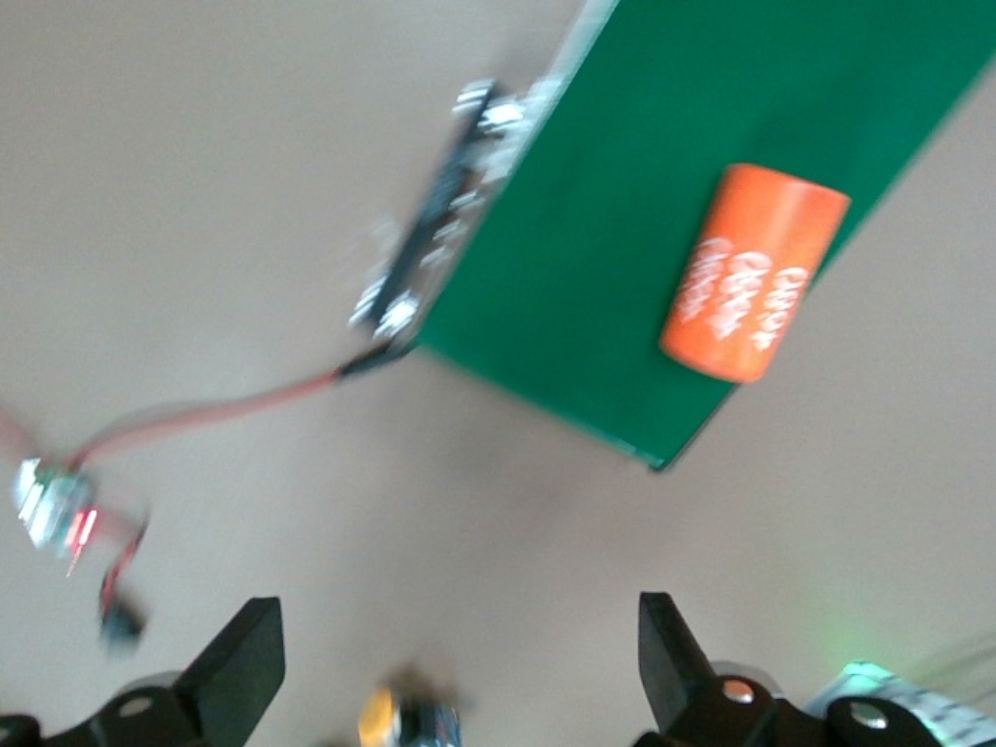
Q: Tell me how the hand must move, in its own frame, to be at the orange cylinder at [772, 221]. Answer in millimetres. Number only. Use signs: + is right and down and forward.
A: +118, -119, +86
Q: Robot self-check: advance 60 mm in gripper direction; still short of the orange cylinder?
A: Yes
